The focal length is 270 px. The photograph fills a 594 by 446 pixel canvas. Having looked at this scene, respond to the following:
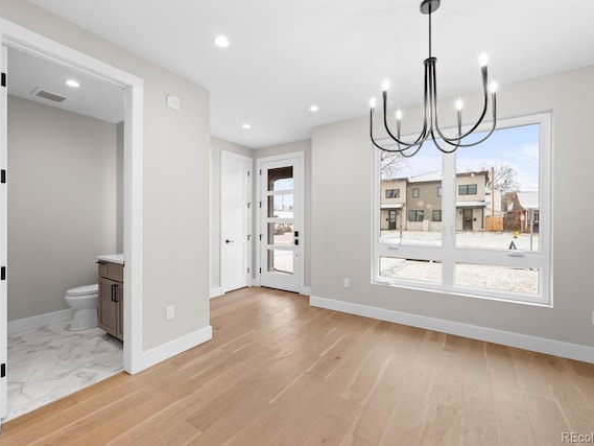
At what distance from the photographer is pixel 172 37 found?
6.93 ft

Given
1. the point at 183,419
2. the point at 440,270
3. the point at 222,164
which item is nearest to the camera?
the point at 183,419

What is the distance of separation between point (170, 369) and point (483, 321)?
317 cm

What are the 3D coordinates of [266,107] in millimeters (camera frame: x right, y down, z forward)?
(-382, -1452, 3428)

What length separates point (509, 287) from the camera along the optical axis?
2.97 metres

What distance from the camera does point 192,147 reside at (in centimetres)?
277

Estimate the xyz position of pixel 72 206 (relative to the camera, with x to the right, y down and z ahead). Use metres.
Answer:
(-2.94, -0.22, 3.55)

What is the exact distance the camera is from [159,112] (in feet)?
8.14

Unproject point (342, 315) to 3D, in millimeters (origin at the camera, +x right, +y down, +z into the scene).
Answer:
(622, 1263, 3727)

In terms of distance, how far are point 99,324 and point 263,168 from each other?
3513 millimetres

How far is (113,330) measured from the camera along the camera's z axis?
2.78 metres

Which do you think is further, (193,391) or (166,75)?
(166,75)

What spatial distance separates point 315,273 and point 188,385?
93.6 inches

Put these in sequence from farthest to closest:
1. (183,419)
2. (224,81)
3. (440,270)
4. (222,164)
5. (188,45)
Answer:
(222,164)
(440,270)
(224,81)
(188,45)
(183,419)

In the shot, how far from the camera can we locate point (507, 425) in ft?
5.69

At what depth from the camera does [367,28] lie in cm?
203

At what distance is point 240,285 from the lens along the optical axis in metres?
5.17

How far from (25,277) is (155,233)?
2108 mm

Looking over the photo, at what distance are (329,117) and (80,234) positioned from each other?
3.70 metres

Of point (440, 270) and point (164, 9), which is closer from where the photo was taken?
point (164, 9)

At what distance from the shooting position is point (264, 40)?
2.16 m

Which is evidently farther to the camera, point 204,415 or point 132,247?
point 132,247

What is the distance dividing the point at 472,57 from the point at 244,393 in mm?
3320
